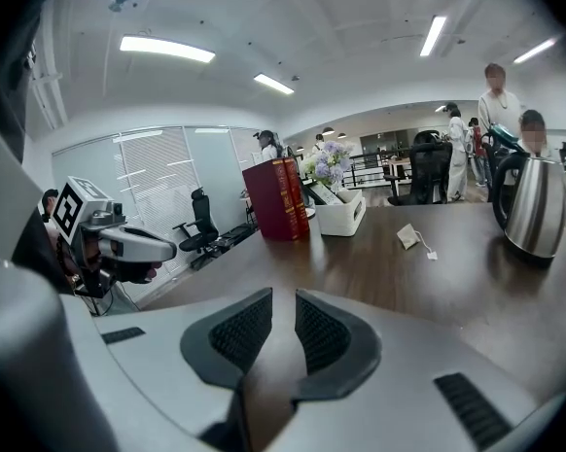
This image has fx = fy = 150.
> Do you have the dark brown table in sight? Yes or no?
Yes.
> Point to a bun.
No bun in view, so I can't say.
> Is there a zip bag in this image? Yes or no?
No.
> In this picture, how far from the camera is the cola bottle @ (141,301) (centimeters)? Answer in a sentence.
I can't answer that: there isn't a cola bottle in the photo.
